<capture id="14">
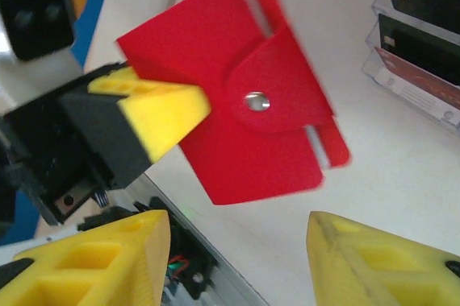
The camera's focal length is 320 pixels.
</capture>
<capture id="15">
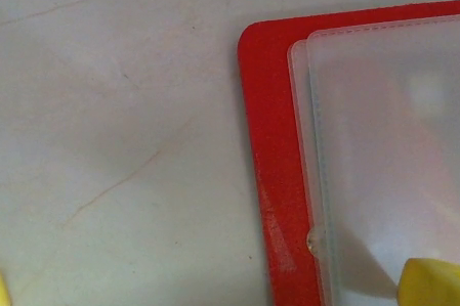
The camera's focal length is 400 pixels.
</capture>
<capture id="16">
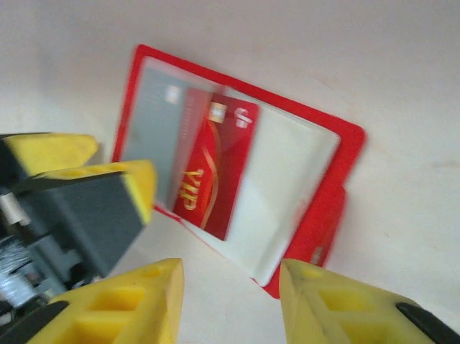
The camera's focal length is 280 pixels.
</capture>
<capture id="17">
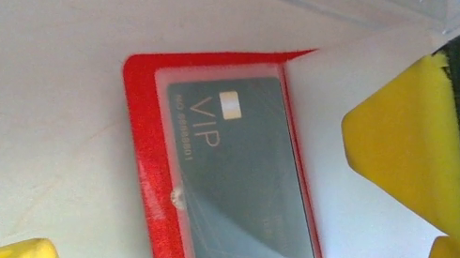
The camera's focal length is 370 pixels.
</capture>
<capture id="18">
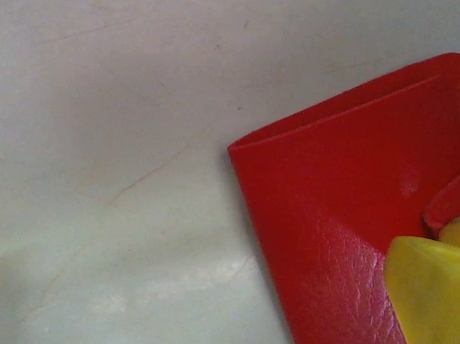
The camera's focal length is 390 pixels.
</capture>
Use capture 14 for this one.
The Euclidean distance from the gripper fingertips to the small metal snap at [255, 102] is 6.6 cm.
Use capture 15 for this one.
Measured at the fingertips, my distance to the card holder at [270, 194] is 2.8 cm.
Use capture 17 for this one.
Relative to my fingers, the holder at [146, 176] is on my left.
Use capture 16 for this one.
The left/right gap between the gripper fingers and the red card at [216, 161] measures 1.0 cm left.
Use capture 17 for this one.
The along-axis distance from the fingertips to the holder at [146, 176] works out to 3.7 cm.
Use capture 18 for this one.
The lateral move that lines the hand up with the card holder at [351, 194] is 5.0 cm right.
